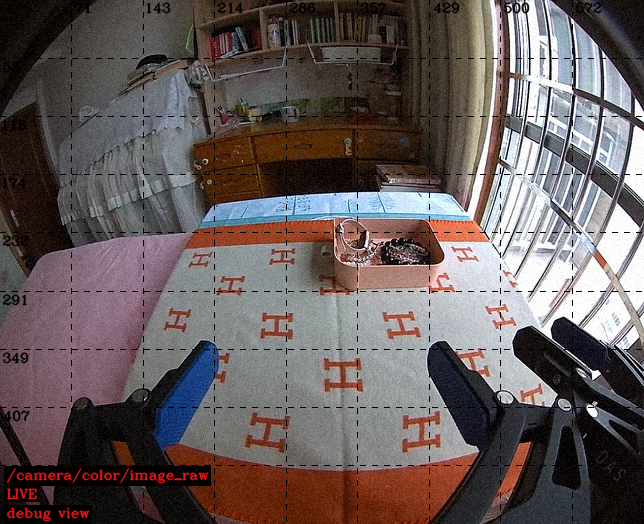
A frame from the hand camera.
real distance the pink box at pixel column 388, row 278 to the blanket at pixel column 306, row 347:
16 cm
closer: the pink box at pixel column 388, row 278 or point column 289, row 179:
The pink box at pixel column 388, row 278
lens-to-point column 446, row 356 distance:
9 cm
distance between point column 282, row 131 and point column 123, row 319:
103 cm
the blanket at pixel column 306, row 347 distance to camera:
31 cm
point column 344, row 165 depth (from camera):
136 cm
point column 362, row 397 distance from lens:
26 cm
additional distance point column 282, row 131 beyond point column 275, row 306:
68 cm
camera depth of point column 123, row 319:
51 cm
